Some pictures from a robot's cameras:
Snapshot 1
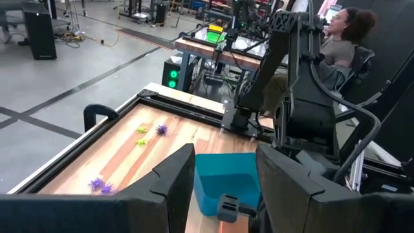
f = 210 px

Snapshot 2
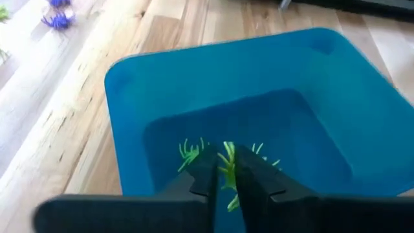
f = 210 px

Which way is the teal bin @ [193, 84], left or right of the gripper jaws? Measured against the claw, the teal bin @ [193, 84] lies left.
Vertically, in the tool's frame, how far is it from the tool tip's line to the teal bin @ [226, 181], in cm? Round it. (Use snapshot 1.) The TCP, moving up or down in the tool frame to center on the teal bin @ [226, 181], needs to go 28 centimeters down.
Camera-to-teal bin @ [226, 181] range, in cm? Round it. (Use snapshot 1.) The camera sees the teal bin @ [226, 181] at a depth of 53 centimeters.
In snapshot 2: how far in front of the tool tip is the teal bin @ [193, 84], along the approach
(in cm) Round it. Looking down the gripper's axis, the fingertips are behind the teal bin @ [193, 84] by 7 centimeters.
